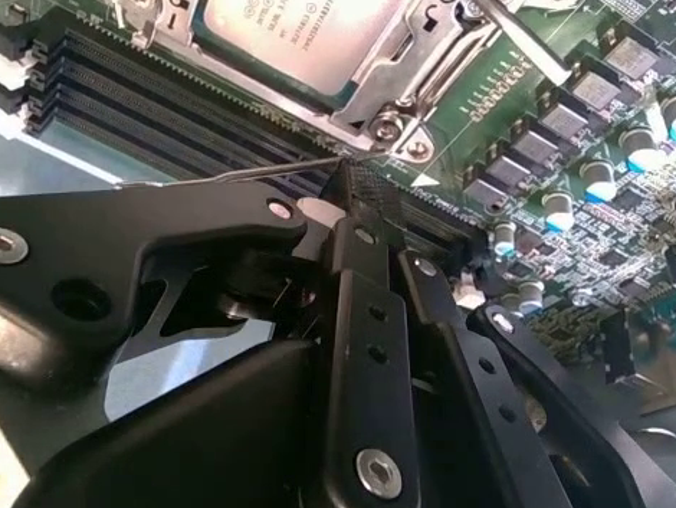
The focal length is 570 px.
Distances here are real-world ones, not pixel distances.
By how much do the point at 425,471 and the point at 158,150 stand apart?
13.6 centimetres

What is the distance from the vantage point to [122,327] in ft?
0.229

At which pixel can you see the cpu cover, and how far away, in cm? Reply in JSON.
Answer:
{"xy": [449, 20], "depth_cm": 12.3}

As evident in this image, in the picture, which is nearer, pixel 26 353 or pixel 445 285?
pixel 26 353

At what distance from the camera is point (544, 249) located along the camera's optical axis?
0.183 m

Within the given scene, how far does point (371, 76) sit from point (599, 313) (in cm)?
12.6

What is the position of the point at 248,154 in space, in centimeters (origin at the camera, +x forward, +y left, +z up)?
(17.3, 2.7, 3.0)

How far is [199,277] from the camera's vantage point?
0.103 m

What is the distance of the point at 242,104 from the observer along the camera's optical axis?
0.523 feet

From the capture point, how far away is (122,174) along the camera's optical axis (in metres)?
0.185

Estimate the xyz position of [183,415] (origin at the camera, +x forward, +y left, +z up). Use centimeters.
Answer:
(6.7, 1.8, -1.9)

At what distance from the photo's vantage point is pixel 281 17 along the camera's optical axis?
12.7cm

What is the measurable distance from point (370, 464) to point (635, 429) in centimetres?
16.6

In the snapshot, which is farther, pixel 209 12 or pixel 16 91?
pixel 16 91

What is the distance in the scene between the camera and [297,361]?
0.085m

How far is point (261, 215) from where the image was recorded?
0.110 m

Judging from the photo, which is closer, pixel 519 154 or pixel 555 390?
pixel 555 390

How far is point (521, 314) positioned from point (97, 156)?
0.153 metres
